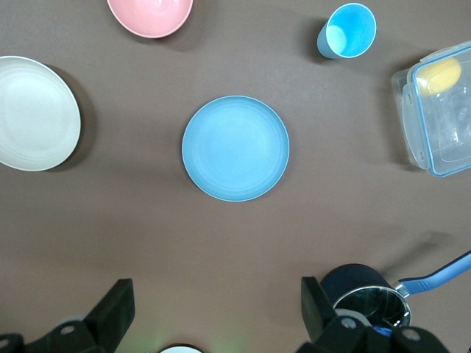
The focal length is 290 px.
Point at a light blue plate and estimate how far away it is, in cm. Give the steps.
Pixel: (235, 148)
Edges: (181, 148), (289, 148)
Span in the image = 289 - 181 = 108 px
Physical span ≈ 20.5 cm
Depth = focal length * physical span / span in the image = 290 * 20.5 / 108 = 55.0 cm
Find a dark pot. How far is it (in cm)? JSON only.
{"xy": [363, 294], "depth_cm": 59.4}
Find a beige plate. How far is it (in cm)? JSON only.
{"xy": [33, 114], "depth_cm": 50.6}
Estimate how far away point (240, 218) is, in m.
0.588
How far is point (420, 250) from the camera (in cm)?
61.9
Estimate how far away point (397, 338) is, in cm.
9.4
